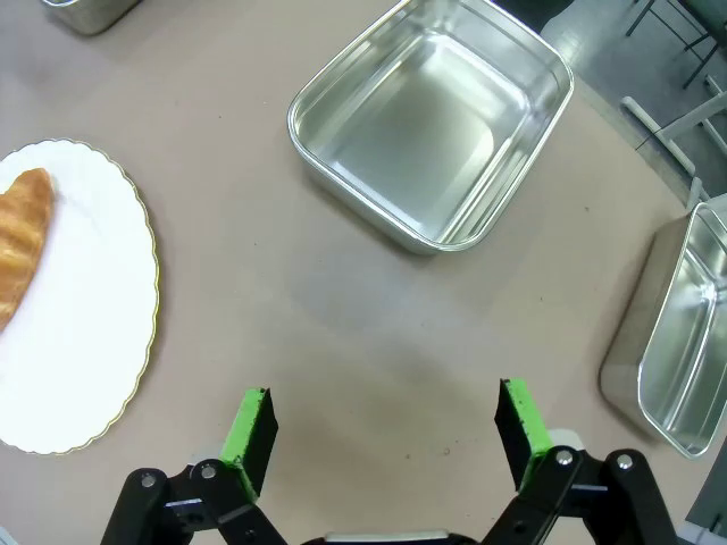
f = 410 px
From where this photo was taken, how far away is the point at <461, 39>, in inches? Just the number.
10.9

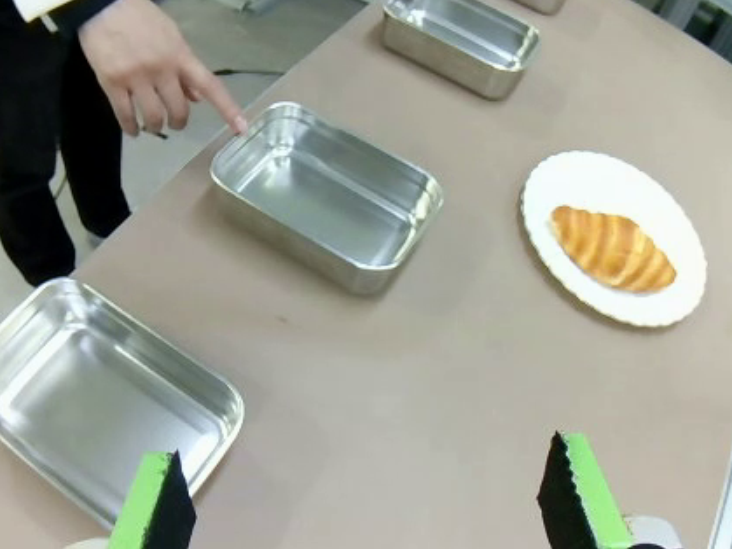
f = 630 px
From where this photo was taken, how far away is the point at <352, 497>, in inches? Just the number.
17.6

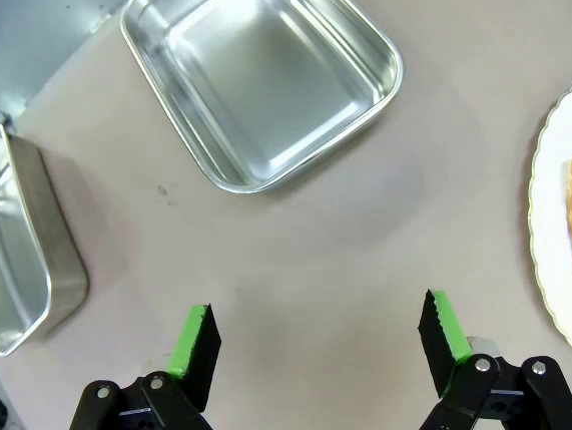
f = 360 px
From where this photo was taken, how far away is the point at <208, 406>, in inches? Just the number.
9.6

